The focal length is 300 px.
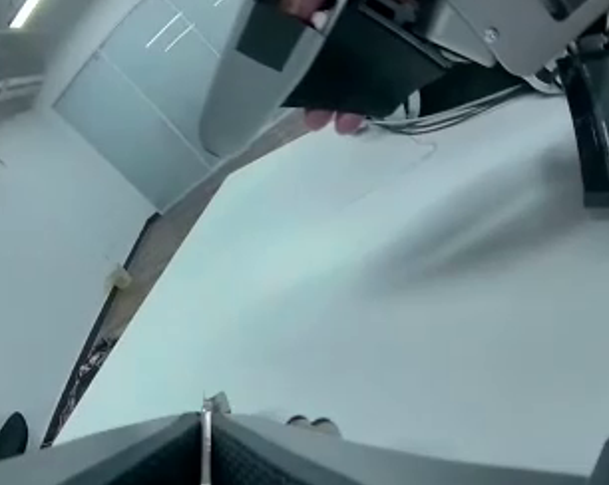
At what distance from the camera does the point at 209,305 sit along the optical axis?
34.1cm

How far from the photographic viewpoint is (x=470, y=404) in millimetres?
143

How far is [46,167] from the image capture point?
2.764 m

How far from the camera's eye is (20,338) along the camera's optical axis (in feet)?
5.212

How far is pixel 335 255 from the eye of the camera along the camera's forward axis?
0.287 metres

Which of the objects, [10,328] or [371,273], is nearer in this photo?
[371,273]

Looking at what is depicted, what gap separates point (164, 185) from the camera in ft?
13.579

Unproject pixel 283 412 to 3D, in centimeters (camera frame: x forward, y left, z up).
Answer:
(19.1, 0.9, -11.7)

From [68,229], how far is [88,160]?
5.010 feet

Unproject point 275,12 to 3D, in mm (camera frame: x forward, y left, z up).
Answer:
(94, 5, 80)

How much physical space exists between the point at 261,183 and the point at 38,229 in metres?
3.112

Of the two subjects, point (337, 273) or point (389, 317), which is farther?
point (337, 273)

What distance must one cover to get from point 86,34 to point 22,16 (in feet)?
3.939

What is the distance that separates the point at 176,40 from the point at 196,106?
0.889m

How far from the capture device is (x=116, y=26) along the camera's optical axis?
9.607 ft

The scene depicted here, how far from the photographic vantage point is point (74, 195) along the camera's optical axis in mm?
3009

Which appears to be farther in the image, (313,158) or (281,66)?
(313,158)
